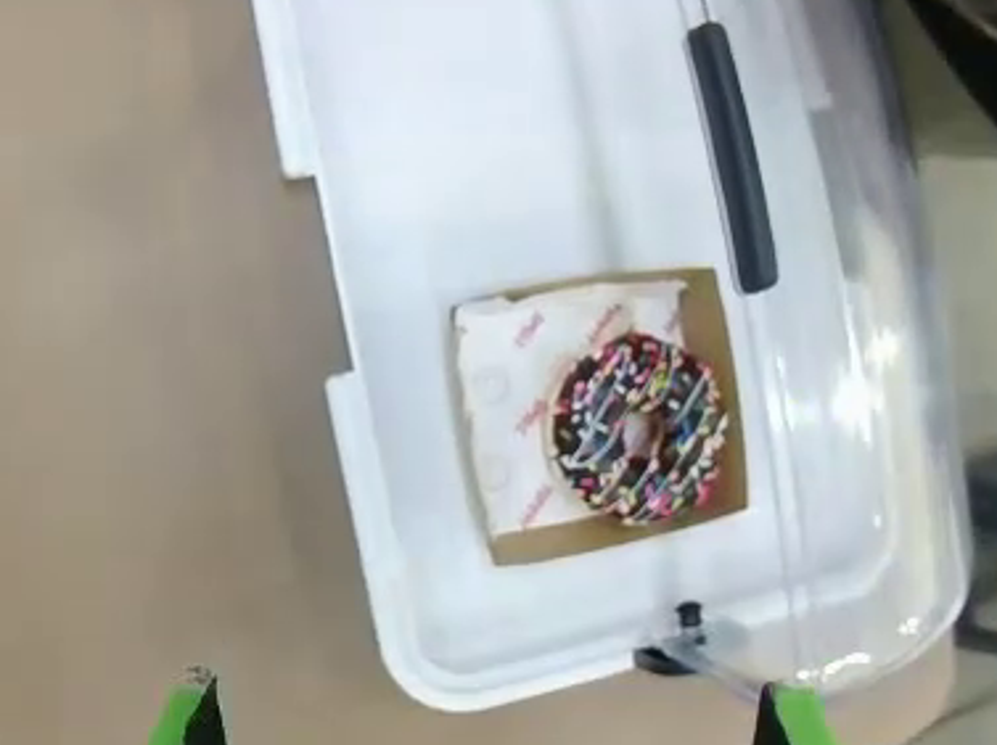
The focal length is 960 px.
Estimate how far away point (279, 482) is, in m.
0.48
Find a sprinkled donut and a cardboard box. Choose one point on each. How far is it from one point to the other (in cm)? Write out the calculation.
Sprinkled donut: at (641, 424), depth ≈ 47.4 cm
Cardboard box: at (699, 299), depth ≈ 47.9 cm
Offset across the image ≈ 7.2 cm
Depth offset = 47.9 − 47.4 = 0.5 cm
Distance = √(offset across the image² + depth offset²) = √(7.2² + 0.5²) = 7.2 cm
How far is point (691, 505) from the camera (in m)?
0.48
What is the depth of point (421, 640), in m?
0.48
